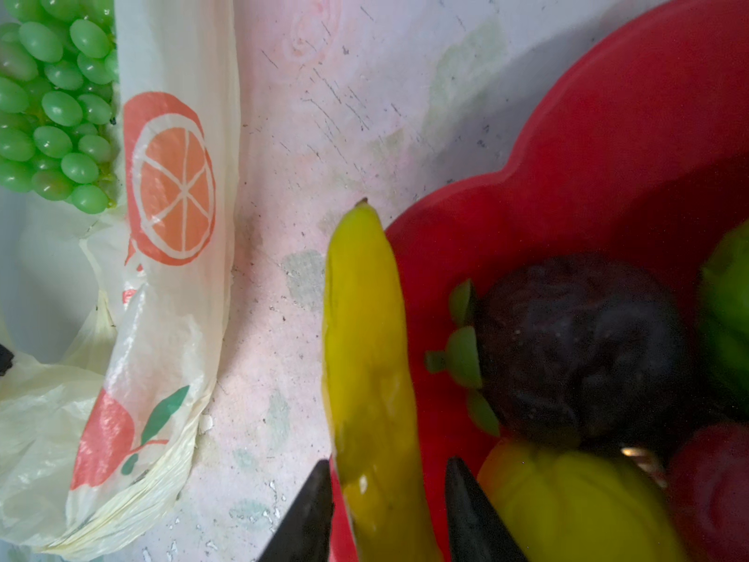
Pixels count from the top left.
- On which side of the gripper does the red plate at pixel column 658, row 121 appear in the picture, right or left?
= right
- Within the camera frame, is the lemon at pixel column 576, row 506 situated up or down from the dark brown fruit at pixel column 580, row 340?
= down
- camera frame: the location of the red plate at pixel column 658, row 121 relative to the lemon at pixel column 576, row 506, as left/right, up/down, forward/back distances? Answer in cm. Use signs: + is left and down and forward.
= [-3.0, -9.5, +1.1]
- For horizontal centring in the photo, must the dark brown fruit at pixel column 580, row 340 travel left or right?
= left
